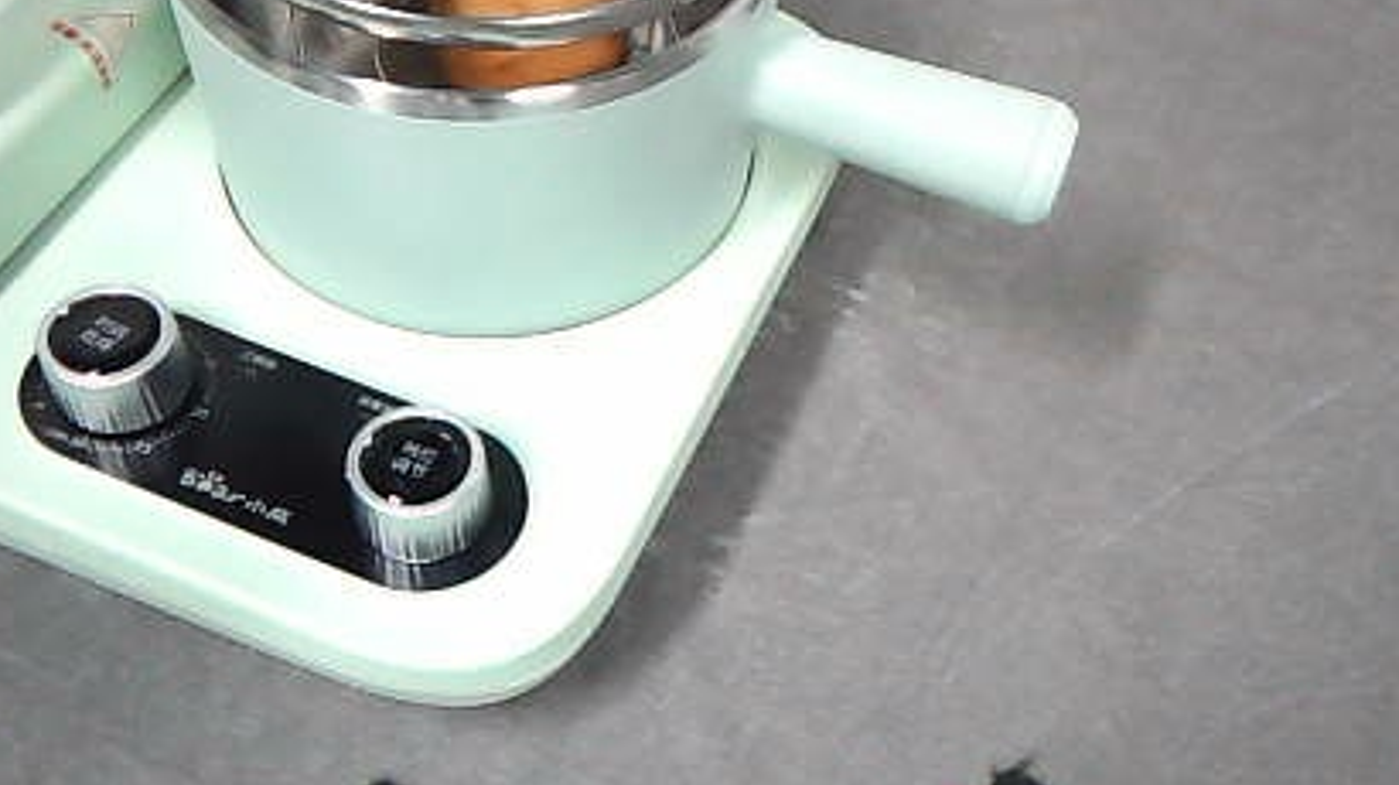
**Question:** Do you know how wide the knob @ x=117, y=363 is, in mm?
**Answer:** I'd estimate 32 mm.

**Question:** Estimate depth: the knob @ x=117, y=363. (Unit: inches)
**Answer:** It's about 14.6 in away.

